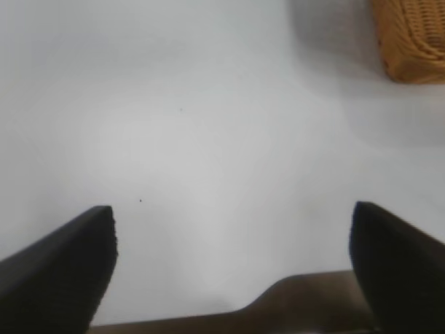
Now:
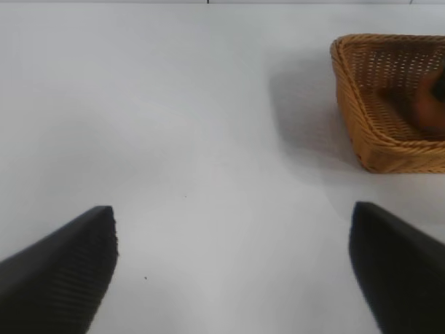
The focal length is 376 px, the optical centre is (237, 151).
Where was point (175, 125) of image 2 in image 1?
[168, 17]
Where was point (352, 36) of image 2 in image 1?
out of view
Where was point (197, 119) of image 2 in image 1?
[195, 9]
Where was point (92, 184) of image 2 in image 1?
[75, 90]
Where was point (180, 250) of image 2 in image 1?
[178, 169]
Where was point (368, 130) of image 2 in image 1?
[406, 36]
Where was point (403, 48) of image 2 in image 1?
out of view
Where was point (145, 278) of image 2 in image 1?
[140, 200]
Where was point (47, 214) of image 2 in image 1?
[27, 124]
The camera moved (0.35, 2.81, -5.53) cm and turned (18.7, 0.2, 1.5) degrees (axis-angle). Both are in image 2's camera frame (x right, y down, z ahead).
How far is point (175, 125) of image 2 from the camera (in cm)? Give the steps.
In image 1: (168, 17)
Lens distortion: small
Corrected for the turn = (168, 17) rotated by (-18.7, -0.2, -1.5) degrees = (169, 147)
Parallax in y = 147 − 125 = 22 px
Pixels from centre = 147 − 151 = -4 px
Depth = (focal length × move down − pixels from centre × move ahead) / parallax = (376 × 2.81 − (-4) × (-5.53)) / 22 = (1056.56 − 22.12) / 22 = 1034.44 / 22 = 47.0 cm
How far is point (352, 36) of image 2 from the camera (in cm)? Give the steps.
In image 1: out of view, so can't triangulate
Estimated depth ≈ 48.3 cm
